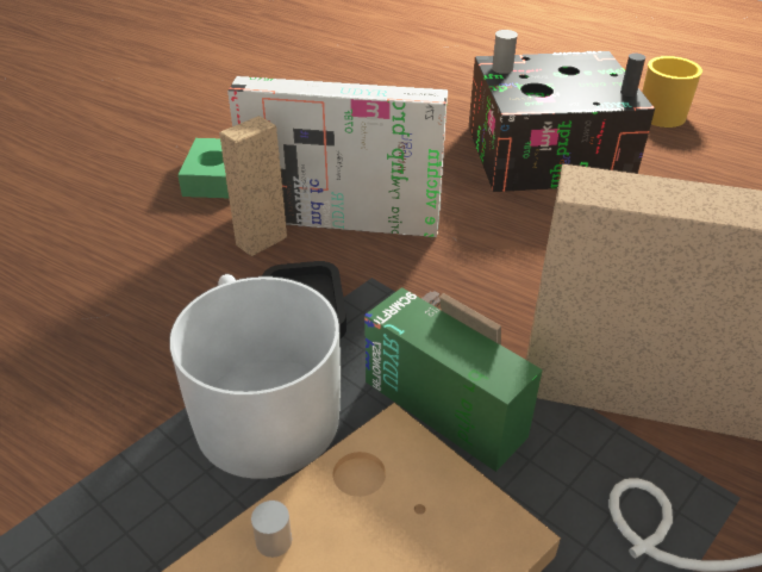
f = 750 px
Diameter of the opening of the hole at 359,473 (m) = 0.03
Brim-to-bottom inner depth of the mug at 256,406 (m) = 0.07
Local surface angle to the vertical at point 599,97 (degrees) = 89
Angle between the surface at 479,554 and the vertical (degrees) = 90
